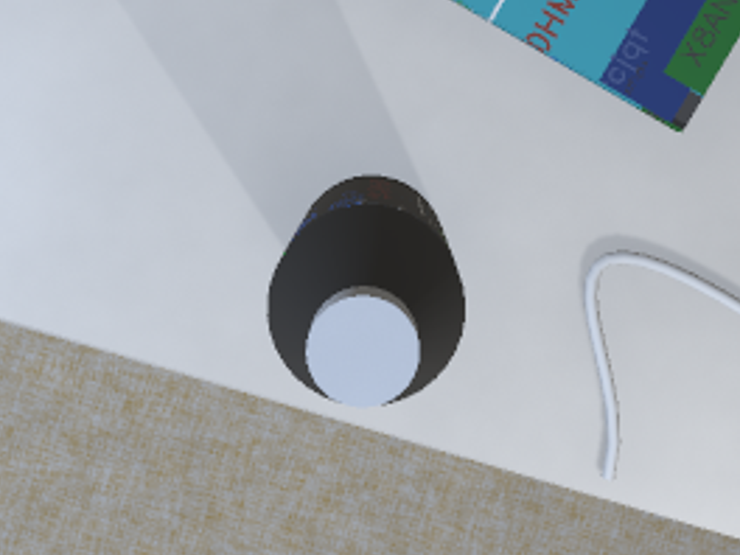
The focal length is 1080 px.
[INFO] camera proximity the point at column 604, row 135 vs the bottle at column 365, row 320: bottle at column 365, row 320
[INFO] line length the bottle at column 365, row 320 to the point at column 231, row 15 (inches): 8.1
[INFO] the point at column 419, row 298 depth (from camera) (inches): 12.3
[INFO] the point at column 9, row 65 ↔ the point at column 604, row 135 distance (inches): 9.9
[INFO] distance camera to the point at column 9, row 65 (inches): 17.6
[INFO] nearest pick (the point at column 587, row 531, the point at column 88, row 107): point at column 88, row 107
